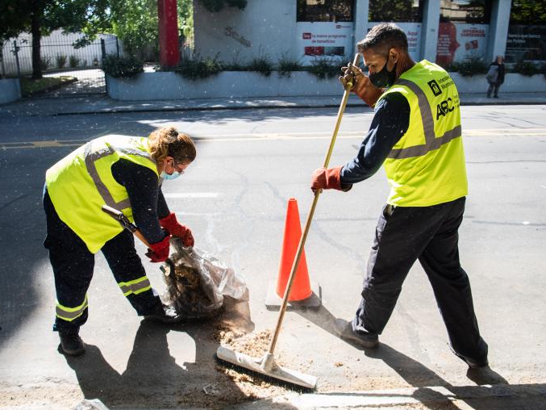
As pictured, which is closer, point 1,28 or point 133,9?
point 1,28

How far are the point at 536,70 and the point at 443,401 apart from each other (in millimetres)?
20837

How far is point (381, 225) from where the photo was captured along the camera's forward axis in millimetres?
3093

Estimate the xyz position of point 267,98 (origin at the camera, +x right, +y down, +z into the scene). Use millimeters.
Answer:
(-200, -3828, 19171)

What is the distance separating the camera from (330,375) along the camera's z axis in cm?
323

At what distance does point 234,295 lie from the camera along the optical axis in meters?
3.94

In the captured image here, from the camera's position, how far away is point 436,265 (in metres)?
3.11

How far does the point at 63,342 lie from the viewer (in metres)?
3.42

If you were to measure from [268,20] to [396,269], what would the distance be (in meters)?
19.4

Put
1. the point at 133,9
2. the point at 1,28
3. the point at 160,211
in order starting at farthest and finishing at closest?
the point at 133,9 → the point at 1,28 → the point at 160,211

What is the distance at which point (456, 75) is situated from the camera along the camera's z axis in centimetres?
2022

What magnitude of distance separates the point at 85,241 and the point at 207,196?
3.49 metres

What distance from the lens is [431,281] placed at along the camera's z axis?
3.18m

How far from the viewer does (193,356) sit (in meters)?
3.43

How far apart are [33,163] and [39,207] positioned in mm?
2451

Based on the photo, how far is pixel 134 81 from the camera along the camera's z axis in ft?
61.4

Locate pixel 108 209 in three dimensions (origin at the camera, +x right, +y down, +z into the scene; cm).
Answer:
(-96, 3, 312)

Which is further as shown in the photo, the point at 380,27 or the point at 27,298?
the point at 27,298

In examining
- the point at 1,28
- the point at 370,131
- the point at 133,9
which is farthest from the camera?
the point at 133,9

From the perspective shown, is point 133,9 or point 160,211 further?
point 133,9

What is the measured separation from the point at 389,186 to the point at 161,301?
4046 mm

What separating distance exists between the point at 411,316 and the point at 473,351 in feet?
2.48

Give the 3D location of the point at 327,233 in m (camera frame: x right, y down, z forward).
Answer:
(0.57, 0.30, 5.52)
